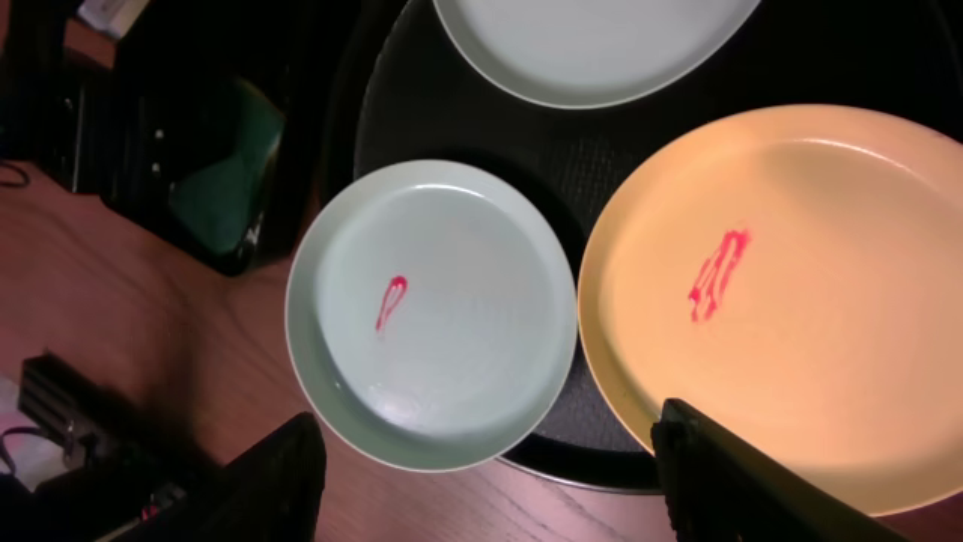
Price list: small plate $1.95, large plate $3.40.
Where does the smeared yellow plate at column 796, row 286 sit laterally compared with the fingertips (millimeters)? Answer in JSON. Use signs: + is left.
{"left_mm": -152}
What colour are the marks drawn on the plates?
The marks are pinkish red.
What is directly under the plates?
A dark, round tray-like surface.
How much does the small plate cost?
The small plate costs $1.95.
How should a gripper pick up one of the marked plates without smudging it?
Hold it by the rim and keep it level.
